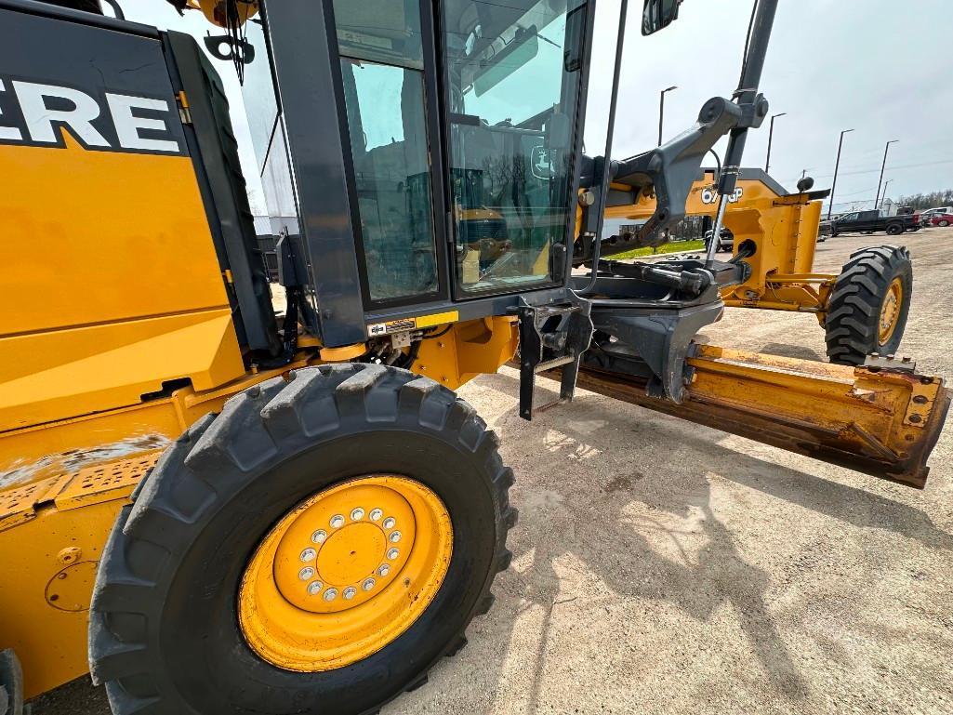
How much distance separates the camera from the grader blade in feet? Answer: 11.8 ft
